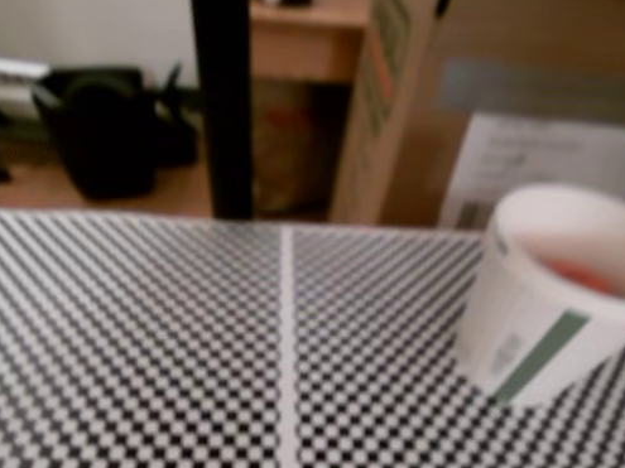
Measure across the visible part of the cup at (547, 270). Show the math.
True span: about 8.9 cm
Edges: (501, 199), (605, 358)
Span in the image = sqrt((605 - 501)^2 + (358 - 199)^2) = 190 px
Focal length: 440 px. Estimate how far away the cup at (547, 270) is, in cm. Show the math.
Distance from the camera = focal length * true span / span in the image = 440 * 8.9 / 190 = 20.6 cm
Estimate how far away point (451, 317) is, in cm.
28.8
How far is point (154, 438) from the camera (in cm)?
21.5
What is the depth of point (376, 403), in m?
0.24
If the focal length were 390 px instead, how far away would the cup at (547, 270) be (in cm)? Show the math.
Distance from the camera = focal length * true span / span in the image = 390 * 8.9 / 190 = 18.3 cm
